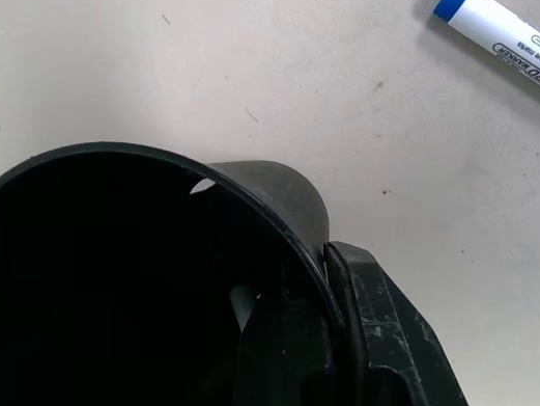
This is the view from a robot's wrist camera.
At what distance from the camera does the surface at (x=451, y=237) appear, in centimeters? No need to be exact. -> 16cm
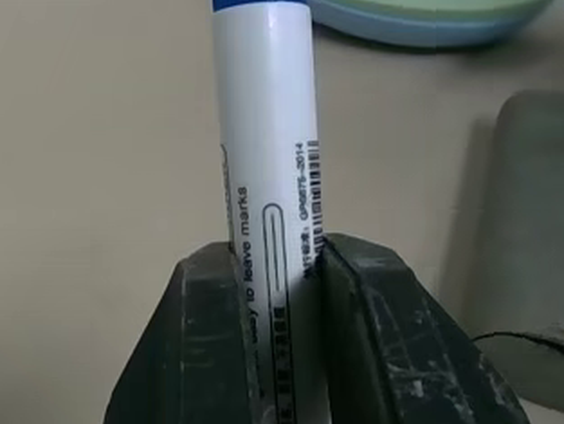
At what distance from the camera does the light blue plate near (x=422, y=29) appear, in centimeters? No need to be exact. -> 37cm
